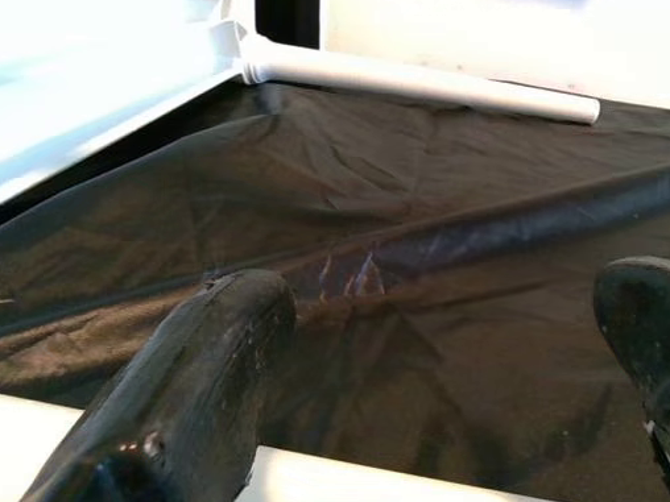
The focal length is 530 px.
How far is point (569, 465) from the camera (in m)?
0.17
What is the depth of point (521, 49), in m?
0.69
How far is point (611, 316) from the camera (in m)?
0.10
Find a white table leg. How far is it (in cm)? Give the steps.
Location: (417, 82)
Edges: (244, 58), (596, 100)
Size in pixels = √((596 - 244)² + (100 - 58)²) = 354 px
True size ≈ 37.2 cm
Depth = focal length · true size / size in pixels = 530 · 37.2 / 354 = 55.7 cm
